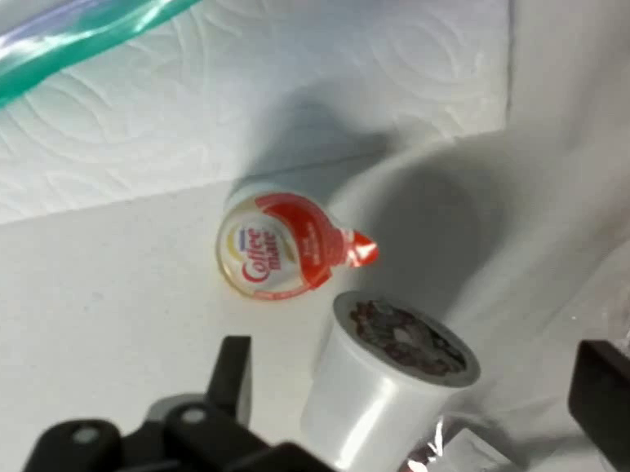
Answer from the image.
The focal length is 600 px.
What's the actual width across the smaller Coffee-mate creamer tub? 34 mm
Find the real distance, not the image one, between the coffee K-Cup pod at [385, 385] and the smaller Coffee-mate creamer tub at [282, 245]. 49 mm
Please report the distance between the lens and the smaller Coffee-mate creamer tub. 168 mm
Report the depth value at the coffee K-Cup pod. 168 mm
